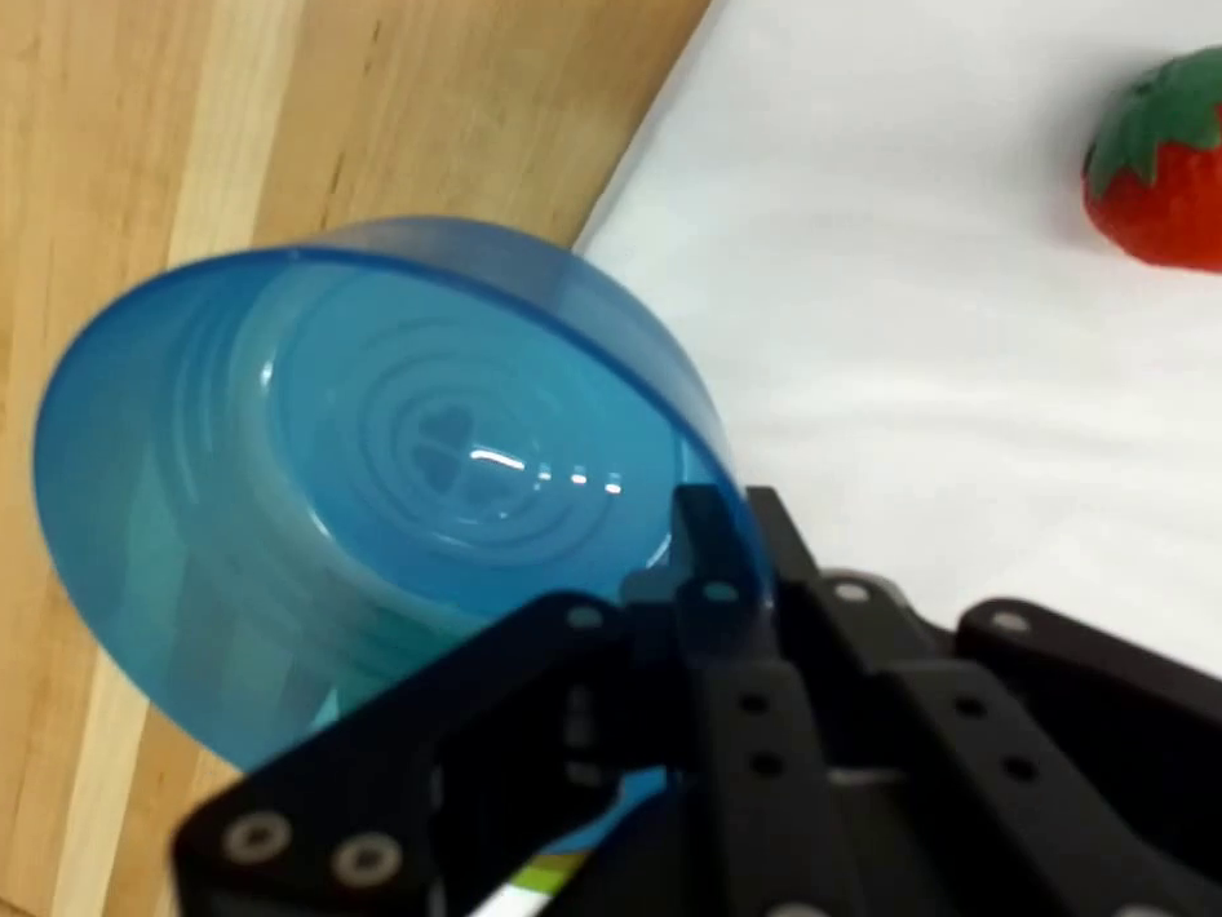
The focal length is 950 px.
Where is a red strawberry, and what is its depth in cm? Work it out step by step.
Location: (1214, 163)
Edges: (1213, 48), (1213, 270)
Size in pixels = 270 - 48 = 222 px
Physical size ~ 4.7 cm
Distance = focal length * physical size / size in pixels = 950 * 4.7 / 222 = 20.1 cm
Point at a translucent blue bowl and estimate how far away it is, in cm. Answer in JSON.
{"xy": [376, 428], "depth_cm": 20.3}
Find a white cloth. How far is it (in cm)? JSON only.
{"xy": [1054, 424], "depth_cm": 25.4}
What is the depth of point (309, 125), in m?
0.280
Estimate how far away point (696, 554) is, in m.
0.143
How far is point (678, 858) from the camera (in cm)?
8.3
